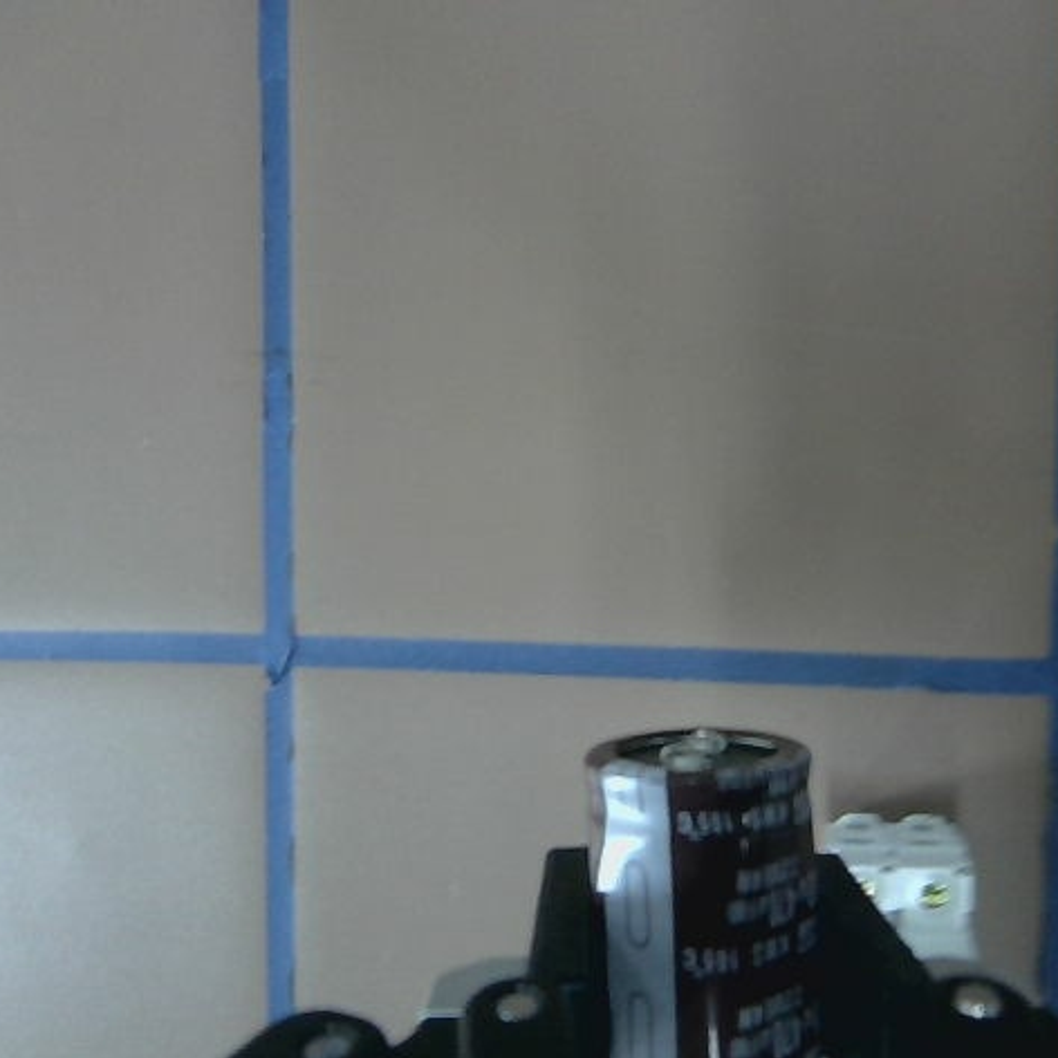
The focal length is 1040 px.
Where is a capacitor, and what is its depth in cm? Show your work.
Pixel: (702, 841)
Edge pixels: (602, 905), (815, 900)
Apparent size = √((815 - 602)² + (905 - 900)²) = 213 px
Actual size ≈ 2.7 cm
Depth = focal length · actual size / apparent size = 1040 · 2.7 / 213 = 13.2 cm
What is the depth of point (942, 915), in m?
0.25
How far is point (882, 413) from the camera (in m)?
0.29
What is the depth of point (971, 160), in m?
0.29
